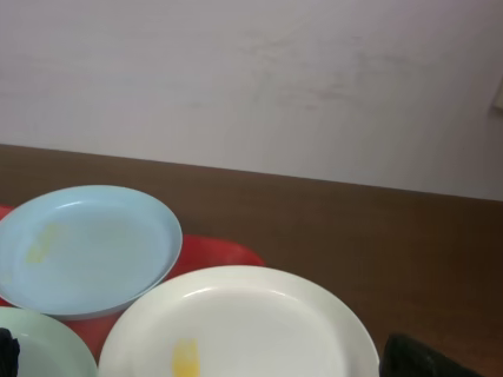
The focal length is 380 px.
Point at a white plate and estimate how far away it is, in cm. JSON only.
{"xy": [238, 346], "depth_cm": 28.6}
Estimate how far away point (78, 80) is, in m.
0.59
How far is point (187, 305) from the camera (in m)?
0.32
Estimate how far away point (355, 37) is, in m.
0.52
